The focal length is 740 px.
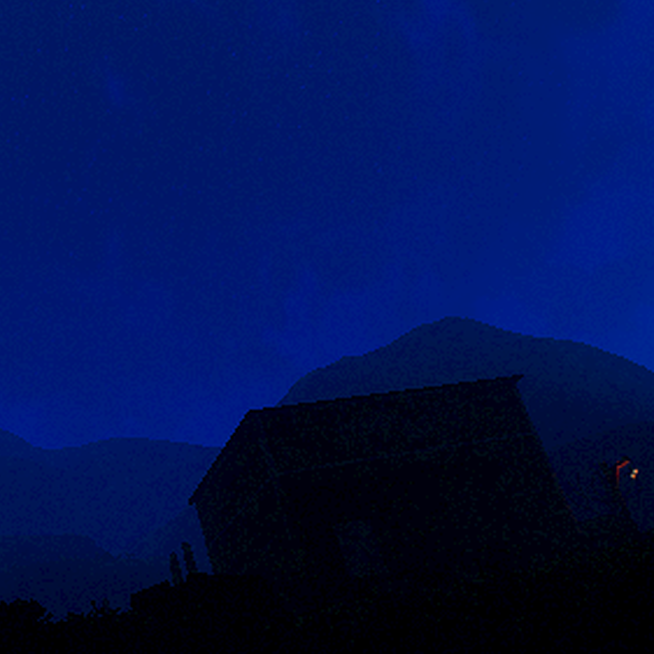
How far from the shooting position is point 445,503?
24343 millimetres

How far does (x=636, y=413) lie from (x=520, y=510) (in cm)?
3516

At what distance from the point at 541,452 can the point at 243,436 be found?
34.1ft

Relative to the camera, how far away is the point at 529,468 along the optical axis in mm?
26396

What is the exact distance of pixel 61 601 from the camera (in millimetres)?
45989

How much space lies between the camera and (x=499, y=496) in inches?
907

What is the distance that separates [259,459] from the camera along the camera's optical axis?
2330cm

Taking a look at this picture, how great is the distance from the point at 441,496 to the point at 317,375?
180ft

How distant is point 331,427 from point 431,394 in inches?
164

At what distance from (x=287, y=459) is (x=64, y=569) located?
34321mm

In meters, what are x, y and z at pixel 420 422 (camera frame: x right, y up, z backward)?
(3.03, -3.23, -25.73)

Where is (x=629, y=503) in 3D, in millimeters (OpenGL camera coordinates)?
(14983, -9056, -39872)

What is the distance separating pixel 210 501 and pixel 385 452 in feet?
24.6

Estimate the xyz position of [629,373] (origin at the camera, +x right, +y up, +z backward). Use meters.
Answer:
(25.08, -4.38, -69.11)

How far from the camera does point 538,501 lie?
25807mm

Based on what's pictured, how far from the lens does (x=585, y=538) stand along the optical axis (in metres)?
22.2

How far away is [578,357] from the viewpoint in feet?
224

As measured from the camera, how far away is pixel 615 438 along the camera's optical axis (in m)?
43.6
